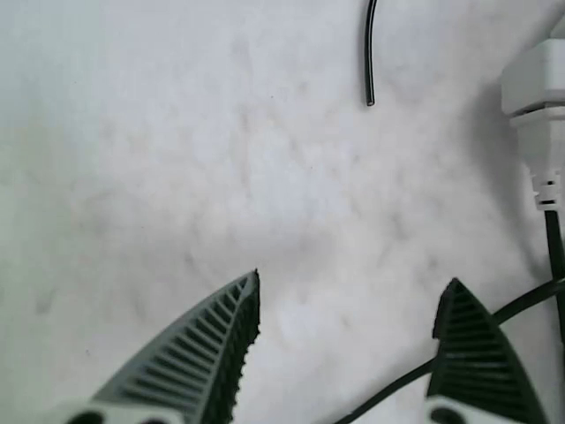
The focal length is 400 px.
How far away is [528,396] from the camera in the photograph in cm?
7.9

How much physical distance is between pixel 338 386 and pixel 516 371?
0.09 metres

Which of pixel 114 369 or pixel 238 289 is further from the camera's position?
pixel 114 369

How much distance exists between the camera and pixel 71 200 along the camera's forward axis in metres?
0.18

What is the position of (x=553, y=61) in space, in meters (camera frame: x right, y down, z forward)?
(0.096, -0.053, 0.141)

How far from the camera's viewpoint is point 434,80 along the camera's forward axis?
17.4 cm

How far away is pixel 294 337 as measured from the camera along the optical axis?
6.62 inches

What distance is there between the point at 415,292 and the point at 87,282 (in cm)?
14.1

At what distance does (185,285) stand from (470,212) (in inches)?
4.93

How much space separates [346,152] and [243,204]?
0.166 feet

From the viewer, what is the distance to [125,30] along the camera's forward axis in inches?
7.34

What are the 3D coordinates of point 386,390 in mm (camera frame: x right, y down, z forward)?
(42, 73, 163)

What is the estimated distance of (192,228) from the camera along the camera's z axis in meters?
0.17

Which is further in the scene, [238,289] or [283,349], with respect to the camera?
[283,349]

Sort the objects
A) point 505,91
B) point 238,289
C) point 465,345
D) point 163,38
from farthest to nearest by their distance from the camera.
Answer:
point 163,38, point 505,91, point 238,289, point 465,345

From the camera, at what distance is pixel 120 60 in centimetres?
18.5

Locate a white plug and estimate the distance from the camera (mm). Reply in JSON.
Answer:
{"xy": [538, 88], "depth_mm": 144}

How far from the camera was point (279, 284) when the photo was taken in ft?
0.56
